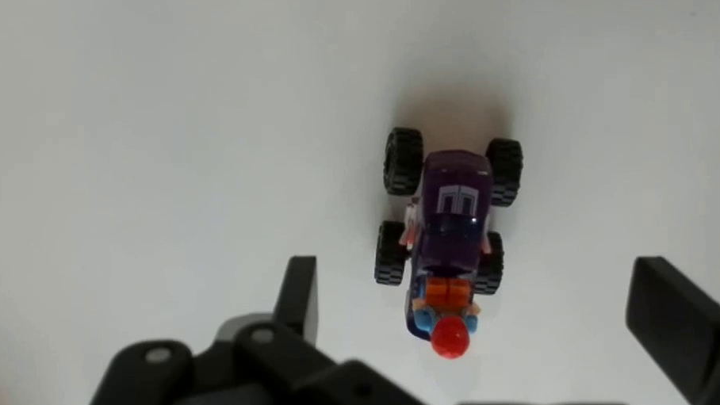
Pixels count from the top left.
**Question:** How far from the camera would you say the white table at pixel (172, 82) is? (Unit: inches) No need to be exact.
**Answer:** Somewhere near 9 inches.

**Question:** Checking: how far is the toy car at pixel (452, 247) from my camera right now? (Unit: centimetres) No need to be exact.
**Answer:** The toy car at pixel (452, 247) sits about 21 centimetres away.

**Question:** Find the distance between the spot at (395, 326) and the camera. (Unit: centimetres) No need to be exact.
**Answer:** Somewhere near 27 centimetres.

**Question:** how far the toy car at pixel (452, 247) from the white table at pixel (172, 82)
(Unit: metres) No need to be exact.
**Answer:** Looks like 0.13 metres.

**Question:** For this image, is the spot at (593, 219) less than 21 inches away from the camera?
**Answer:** Yes.

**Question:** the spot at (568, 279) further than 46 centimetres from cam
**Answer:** No.

